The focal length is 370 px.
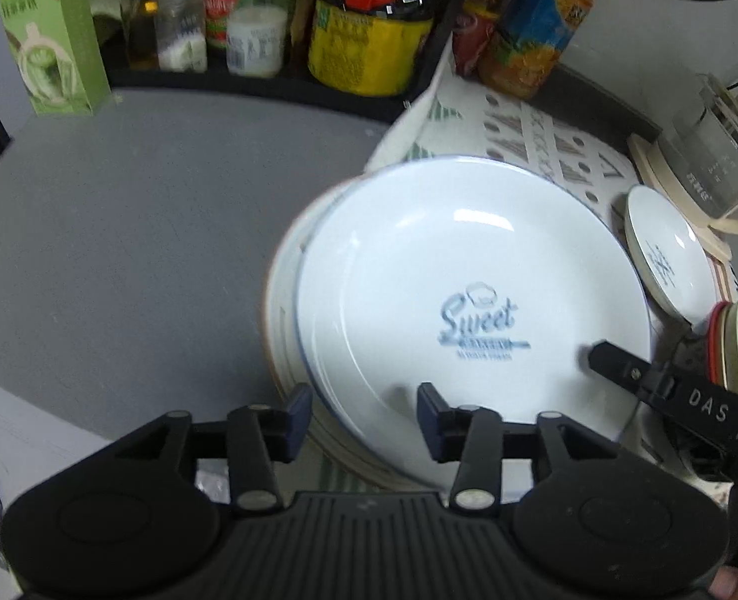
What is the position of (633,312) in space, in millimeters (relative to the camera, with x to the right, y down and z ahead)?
(161, 8, 185)

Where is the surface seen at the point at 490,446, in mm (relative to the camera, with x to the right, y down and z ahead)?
(28, 34, 79)

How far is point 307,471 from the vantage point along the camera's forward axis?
0.180 meters

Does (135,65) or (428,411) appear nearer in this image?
(428,411)

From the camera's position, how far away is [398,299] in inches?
7.68

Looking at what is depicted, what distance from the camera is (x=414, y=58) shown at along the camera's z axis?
0.844 ft

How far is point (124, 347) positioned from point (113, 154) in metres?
0.171

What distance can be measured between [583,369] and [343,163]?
0.731 feet

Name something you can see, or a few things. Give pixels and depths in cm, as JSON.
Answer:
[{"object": "white plate", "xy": [471, 289], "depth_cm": 20.6}, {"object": "bigger plate", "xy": [283, 289], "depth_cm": 17.4}]

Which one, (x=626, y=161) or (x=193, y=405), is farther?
(x=626, y=161)

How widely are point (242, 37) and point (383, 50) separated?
0.121 metres

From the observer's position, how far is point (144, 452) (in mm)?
74

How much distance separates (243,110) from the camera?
11.08 inches

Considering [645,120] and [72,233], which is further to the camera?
[645,120]

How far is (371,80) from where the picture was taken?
0.870 feet

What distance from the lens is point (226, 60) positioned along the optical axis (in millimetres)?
274

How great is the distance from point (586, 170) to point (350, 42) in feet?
0.942

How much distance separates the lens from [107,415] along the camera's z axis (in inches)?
6.72
